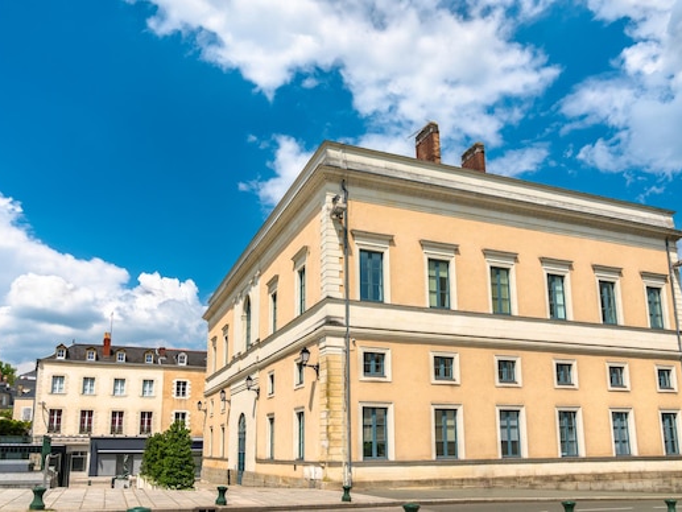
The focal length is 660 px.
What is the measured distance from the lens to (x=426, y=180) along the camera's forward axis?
79.4 ft

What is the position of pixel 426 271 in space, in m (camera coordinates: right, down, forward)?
(3.04, 0.54, 23.34)

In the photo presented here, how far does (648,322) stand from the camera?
89.7ft

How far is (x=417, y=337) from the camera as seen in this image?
73.1 ft

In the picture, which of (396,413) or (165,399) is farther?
(165,399)

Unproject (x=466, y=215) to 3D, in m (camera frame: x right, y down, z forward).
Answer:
(4.68, -1.50, 24.65)

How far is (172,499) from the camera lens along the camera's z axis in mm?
15083

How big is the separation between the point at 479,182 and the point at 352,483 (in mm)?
12114

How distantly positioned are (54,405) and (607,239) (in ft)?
151

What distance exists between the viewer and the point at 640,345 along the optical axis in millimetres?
26670

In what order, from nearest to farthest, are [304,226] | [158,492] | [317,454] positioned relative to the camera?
[158,492]
[317,454]
[304,226]

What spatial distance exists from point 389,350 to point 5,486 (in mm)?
12387

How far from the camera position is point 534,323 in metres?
24.7

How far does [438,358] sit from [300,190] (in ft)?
25.5

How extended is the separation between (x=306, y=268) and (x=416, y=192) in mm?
4817

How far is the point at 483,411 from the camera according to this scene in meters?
22.7

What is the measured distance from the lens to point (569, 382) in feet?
81.4

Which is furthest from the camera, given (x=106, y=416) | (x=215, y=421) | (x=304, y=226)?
(x=106, y=416)

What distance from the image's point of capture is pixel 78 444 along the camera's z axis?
5446cm

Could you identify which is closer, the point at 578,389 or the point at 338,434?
the point at 338,434

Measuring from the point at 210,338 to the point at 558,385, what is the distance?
26.7 meters

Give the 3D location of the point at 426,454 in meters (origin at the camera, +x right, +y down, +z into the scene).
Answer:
(2.79, 6.45, 21.42)
